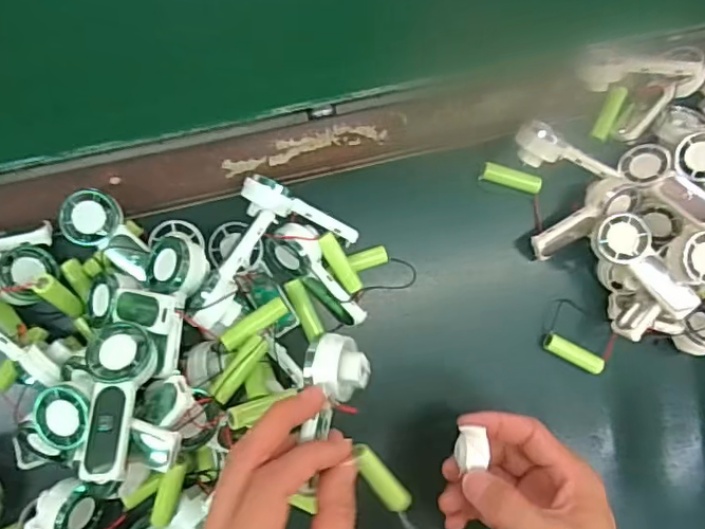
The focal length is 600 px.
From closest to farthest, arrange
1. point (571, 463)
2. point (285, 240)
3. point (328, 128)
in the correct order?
point (571, 463) → point (285, 240) → point (328, 128)

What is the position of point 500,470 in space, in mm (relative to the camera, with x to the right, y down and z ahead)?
(106, 148, 429)

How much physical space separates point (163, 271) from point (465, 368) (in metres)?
0.264

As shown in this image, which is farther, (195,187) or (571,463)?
(195,187)

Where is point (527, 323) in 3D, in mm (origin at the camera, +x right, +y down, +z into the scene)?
(148, 50, 505)

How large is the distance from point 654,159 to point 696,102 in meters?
0.078

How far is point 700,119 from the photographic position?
1.637 feet

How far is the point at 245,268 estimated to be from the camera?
1.484ft

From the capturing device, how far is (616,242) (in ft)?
1.516

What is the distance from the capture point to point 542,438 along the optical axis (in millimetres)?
405

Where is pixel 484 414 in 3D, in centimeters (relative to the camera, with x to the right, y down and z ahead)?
(9.1, 10.3, 41.0)

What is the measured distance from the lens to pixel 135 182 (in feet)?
1.516

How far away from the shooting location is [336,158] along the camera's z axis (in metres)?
0.490

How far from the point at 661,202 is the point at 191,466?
411mm

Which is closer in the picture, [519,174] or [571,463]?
[571,463]

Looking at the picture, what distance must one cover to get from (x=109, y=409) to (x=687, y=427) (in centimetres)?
47.0

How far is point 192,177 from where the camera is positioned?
0.463 metres

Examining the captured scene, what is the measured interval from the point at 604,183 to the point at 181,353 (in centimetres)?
35.1

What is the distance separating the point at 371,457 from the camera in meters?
0.373

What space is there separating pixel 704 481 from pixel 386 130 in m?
0.410

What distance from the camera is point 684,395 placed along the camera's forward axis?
52.1cm

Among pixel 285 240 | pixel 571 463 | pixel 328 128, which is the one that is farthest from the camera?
pixel 328 128

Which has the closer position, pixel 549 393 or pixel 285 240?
pixel 285 240
